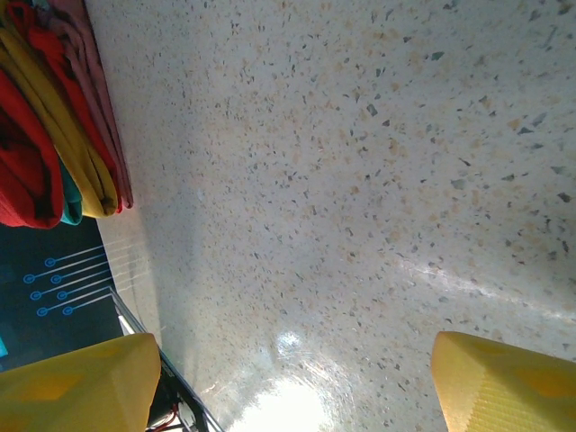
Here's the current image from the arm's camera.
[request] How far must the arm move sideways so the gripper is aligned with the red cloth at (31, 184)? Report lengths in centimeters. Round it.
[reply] left: 25 centimeters
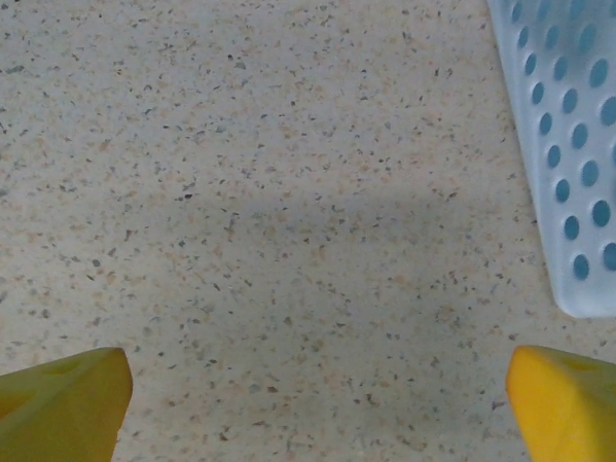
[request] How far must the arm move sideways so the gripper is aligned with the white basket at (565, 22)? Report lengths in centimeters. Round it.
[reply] right: 9 centimeters
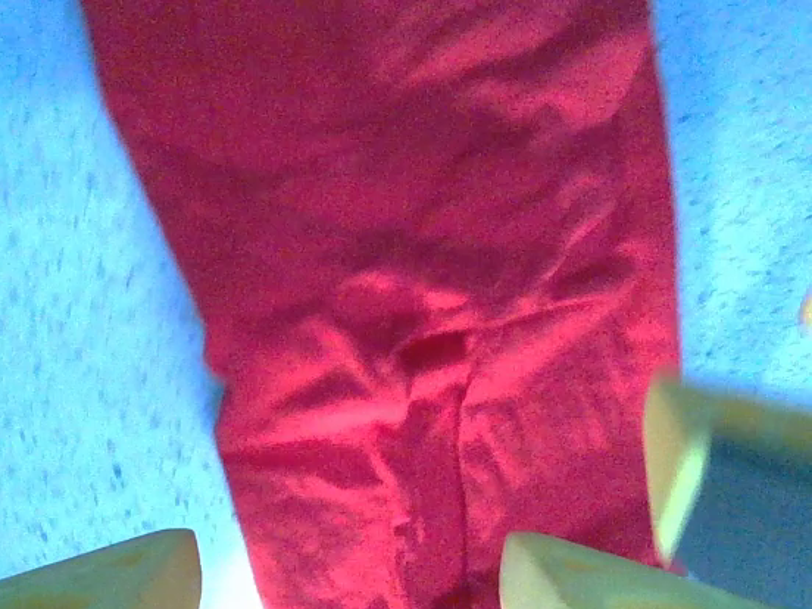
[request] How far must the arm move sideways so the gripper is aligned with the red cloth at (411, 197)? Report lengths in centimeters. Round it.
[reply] right: 3 centimeters
